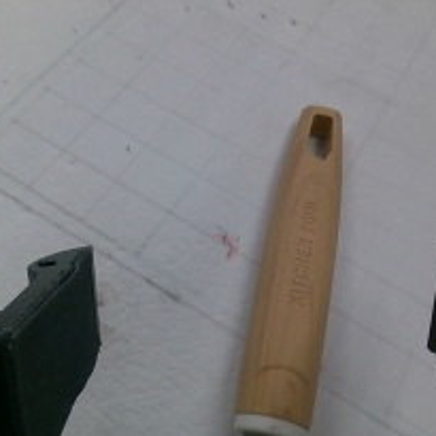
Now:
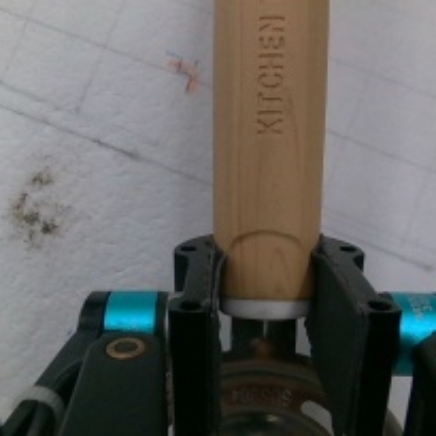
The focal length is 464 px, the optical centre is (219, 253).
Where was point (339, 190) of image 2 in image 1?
[338, 358]
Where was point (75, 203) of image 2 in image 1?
[118, 326]
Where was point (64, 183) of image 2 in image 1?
[113, 308]
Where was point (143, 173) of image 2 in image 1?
[180, 313]
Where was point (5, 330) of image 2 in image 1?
hidden
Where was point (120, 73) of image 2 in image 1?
[177, 233]
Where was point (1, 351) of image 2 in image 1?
out of view
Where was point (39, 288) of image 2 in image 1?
hidden
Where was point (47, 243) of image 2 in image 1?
hidden
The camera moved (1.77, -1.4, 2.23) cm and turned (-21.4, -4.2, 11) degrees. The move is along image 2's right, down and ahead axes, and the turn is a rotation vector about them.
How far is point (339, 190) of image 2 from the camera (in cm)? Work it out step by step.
In image 1: (338, 358)
Lens distortion: small
Corrected for the turn = (338, 358) rotated by (21.4, 4.2, -11) degrees = (376, 155)
Shift in x = 376 - 339 = 37 px
Pixels from centre = 376 - 219 = 157 px
Depth = (focal length · move right - pixels from centre · move ahead) / shift = (464 · 1.77 - 157 · 2.23) / 37 = (821.28 - 350.11) / 37 = 471.17 / 37 = 12.7 cm
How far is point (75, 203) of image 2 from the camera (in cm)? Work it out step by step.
In image 1: (118, 326)
Lens distortion: small
Corrected for the turn = (118, 326) rotated by (21.4, 4.2, -11) degrees = (152, 166)
Shift in x = 152 - 75 = 77 px
Pixels from centre = 152 - 219 = -67 px
Depth = (focal length · move right - pixels from centre · move ahead) / shift = (464 · 1.77 - (-67) · 2.23) / 77 = (821.28 - (-149.41)) / 77 = 970.69 / 77 = 12.6 cm
